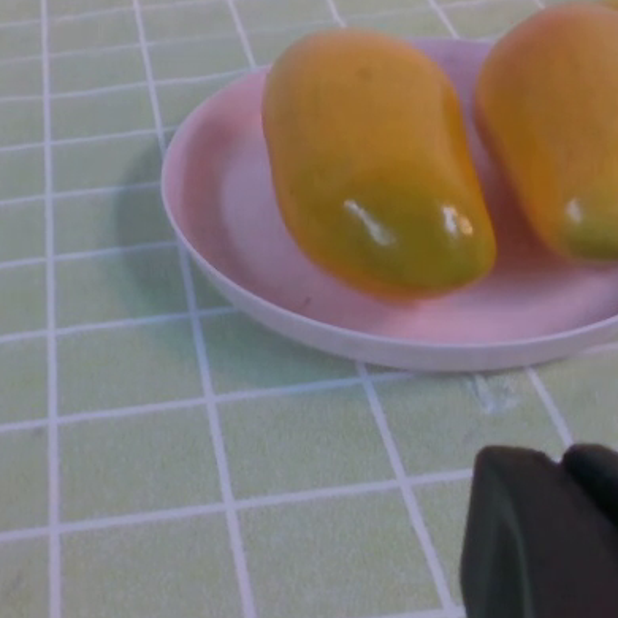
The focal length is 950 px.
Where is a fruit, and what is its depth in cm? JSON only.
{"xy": [376, 183], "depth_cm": 28.2}
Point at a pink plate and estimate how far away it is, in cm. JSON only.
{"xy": [541, 309], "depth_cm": 30.8}
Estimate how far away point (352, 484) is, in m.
0.268
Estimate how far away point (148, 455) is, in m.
0.281
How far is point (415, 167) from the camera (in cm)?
28.1
